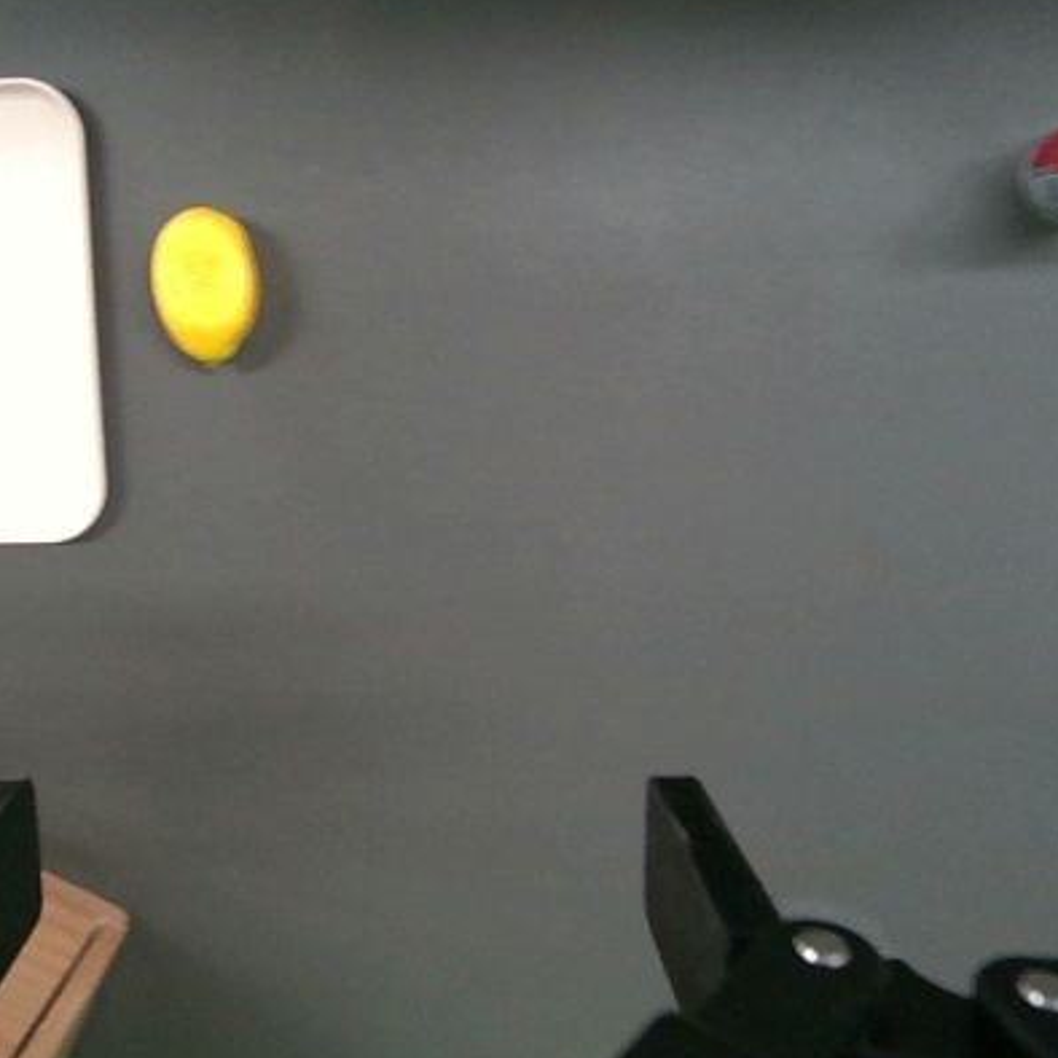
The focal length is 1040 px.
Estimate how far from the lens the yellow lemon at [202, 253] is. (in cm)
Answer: It's about 56.4 cm away.
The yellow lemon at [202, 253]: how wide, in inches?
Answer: About 2.3 in across.
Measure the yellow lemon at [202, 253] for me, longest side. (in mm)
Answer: Roughly 85 mm at its longest.
